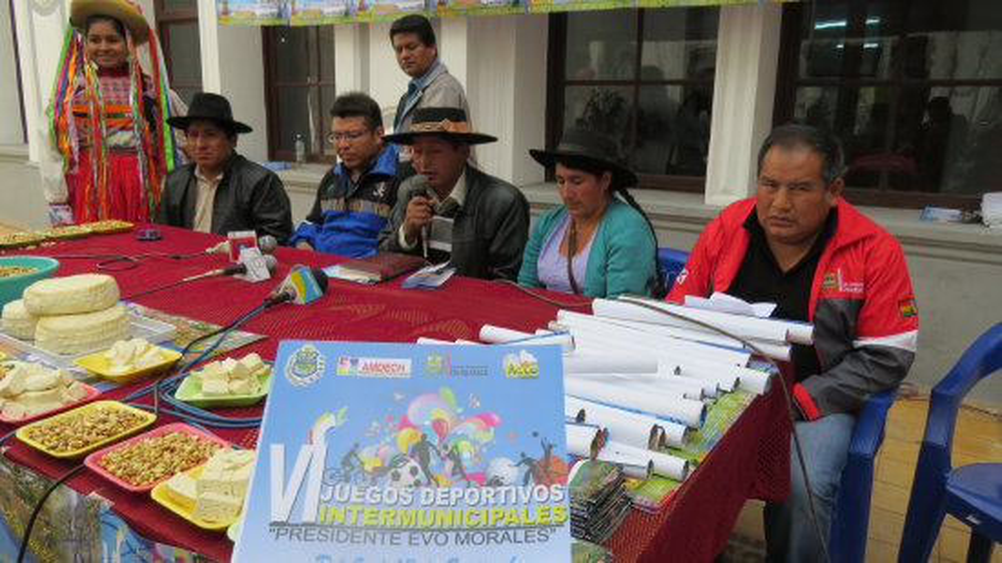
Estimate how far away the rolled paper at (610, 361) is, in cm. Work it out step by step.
Endpoints: (562, 363), (657, 362)
Physical size ≈ 15.0 cm
Apparent size = √((657 − 562)² + (363 − 362)²) = 95 px
Focal length ≈ 680 px
Distance from the camera = focal length × physical size ÷ apparent size = 680 × 15.0 ÷ 95 = 107.4 cm
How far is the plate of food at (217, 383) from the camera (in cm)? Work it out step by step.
Endpoints: (174, 395), (271, 375)
Physical size ≈ 16.7 cm
Apparent size = √((271 − 174)² + (395 − 375)²) = 99 px
Distance from the camera = focal length × physical size ÷ apparent size = 680 × 16.7 ÷ 99 = 114.7 cm
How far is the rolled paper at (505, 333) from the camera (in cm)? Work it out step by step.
Endpoints: (482, 325), (531, 335)
Physical size ≈ 9.8 cm
Apparent size = √((531 − 482)² + (335 − 325)²) = 50 px
Distance from the camera = focal length × physical size ÷ apparent size = 680 × 9.8 ÷ 50 = 133.3 cm
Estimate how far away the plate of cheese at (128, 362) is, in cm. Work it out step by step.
Endpoints: (74, 361), (181, 354)
Physical size ≈ 19.7 cm
Apparent size = √((181 − 74)² + (361 − 354)²) = 107 px
Distance from the camera = focal length × physical size ÷ apparent size = 680 × 19.7 ÷ 107 = 125.2 cm
